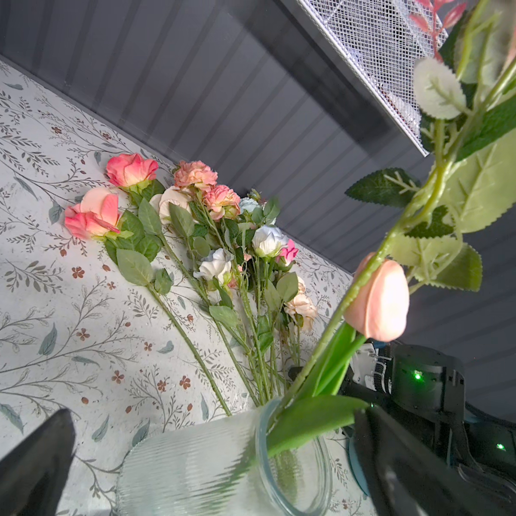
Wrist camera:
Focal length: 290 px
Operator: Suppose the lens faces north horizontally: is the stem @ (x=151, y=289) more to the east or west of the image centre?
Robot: west
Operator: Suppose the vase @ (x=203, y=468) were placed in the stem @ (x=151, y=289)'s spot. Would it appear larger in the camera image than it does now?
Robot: no
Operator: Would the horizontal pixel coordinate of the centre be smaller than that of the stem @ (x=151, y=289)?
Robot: no
